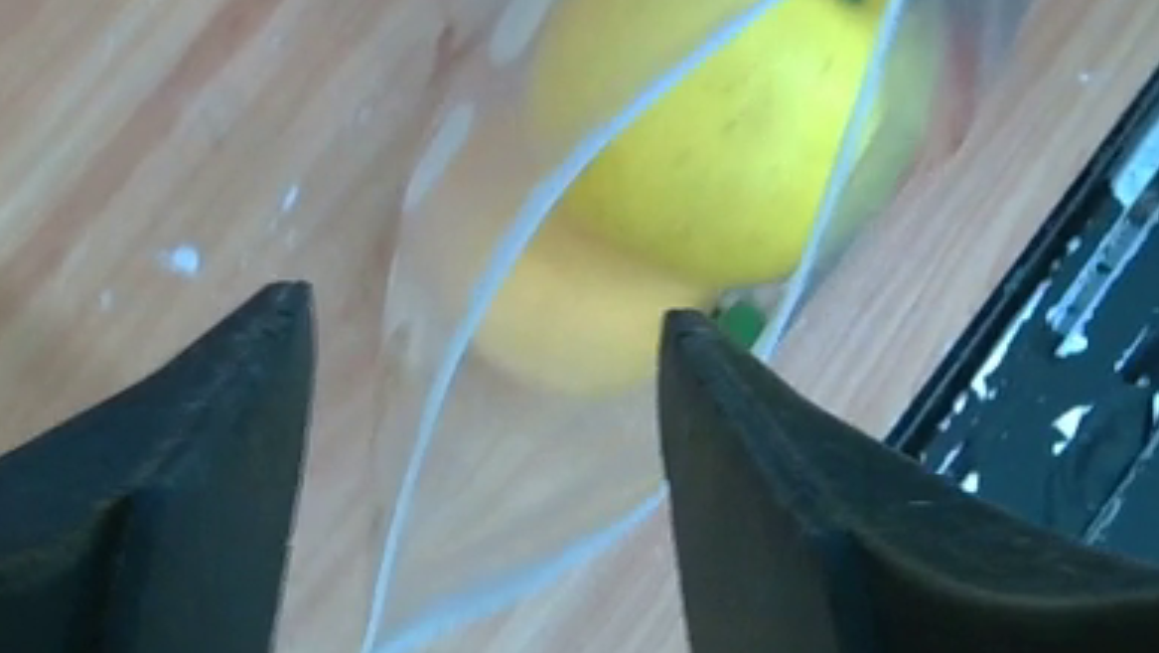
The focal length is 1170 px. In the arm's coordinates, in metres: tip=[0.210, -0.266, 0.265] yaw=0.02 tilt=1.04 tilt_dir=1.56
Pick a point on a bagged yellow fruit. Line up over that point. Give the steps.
Bagged yellow fruit: pixel (743, 76)
Spot straight below the gripper: (459, 348)
Error right in the picture ≈ 0.047 m
Error up in the picture ≈ 0.046 m
Picture right, in the arm's axes = (cos(yaw), sin(yaw)) = (cos(0.02), sin(0.02)) = (1.000, 0.020)
Picture up, in the arm's axes = (-sin(yaw), cos(yaw)) = (-0.020, 1.000)
Move = error right · picture right + error up · picture up = 0.047 · (1.000, 0.020) + 0.046 · (-0.020, 1.000) = (0.046, 0.047) m
Goal = tip + move = (0.210, -0.266) + (0.046, 0.047) = (0.256, -0.219) m
Length of the move = √(0.046² + 0.047²) = 0.066 m
Lined up before the move (within 0.02 m)? 0.066 ≥ 0.02, so no
